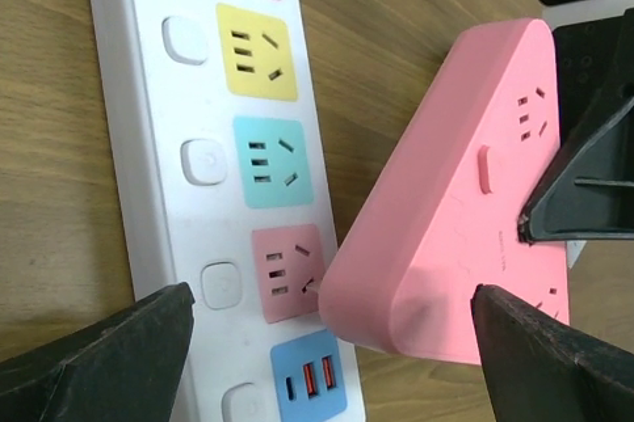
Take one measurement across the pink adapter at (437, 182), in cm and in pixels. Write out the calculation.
True size ~ 9.7 cm
Endpoints: (432, 85), (447, 361)
Size in the image = sqrt((447 - 432)**2 + (361 - 85)**2) = 276 px
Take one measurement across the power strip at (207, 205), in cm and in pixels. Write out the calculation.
True size ~ 8.0 cm
Endpoints: (124, 219), (327, 187)
Size in the image = sqrt((327 - 124)**2 + (219 - 187)**2) = 206 px
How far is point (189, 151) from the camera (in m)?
0.166
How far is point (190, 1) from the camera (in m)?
0.176
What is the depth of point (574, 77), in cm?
25.0
